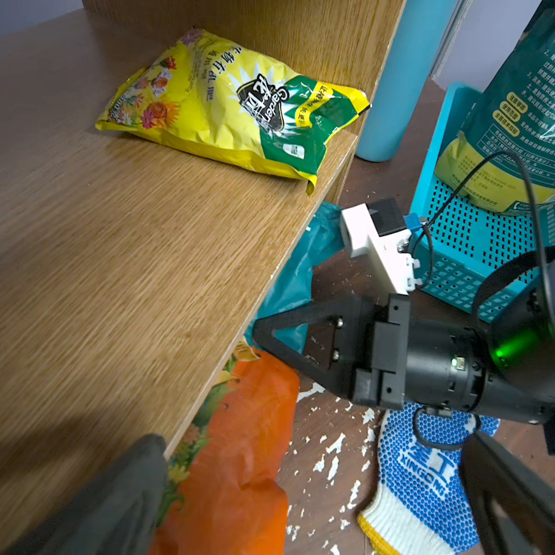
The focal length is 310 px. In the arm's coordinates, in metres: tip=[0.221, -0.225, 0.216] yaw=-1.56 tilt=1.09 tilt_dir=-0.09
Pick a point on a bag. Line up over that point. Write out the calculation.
Bag: at (218, 102)
Going straight down, the gripper lands at: (289, 463)
Error right in the image ≈ -0.053 m
Error up in the image ≈ 0.166 m
Image right, in the arm's axes = (cos(yaw), sin(yaw)) = (cos(-1.56), sin(-1.56)) = (0.011, -1.000)
Image up, in the arm's axes = (-sin(yaw), cos(yaw)) = (1.000, 0.011)
Move = error right * image right + error up * image up = -0.053 * (0.011, -1.000) + 0.166 * (1.000, 0.011) = (0.165, 0.055) m
Target = tip + move = (0.221, -0.225) + (0.165, 0.055) = (0.386, -0.170) m
Distance to move = sqrt(0.165^2 + 0.055^2) = 0.174 m
Lined up before moving (within 0.02 m)? 0.174 >= 0.02, so no
